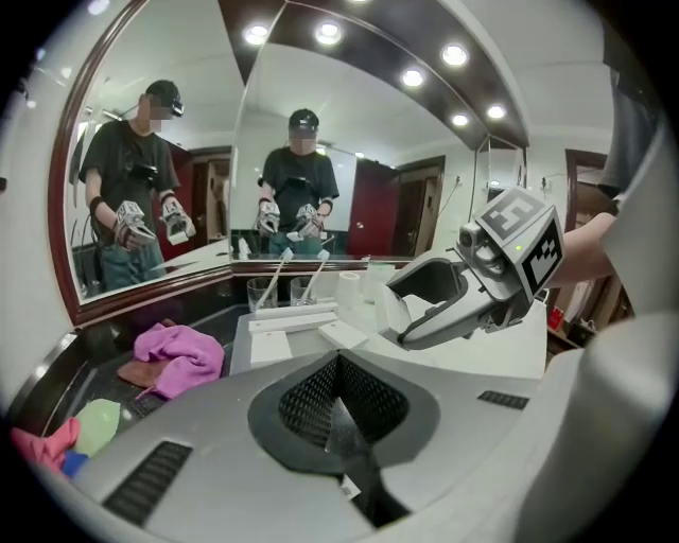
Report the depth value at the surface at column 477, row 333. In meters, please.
0.392 m
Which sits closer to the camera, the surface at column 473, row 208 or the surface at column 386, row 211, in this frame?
the surface at column 473, row 208
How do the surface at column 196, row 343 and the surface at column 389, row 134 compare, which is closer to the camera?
the surface at column 196, row 343
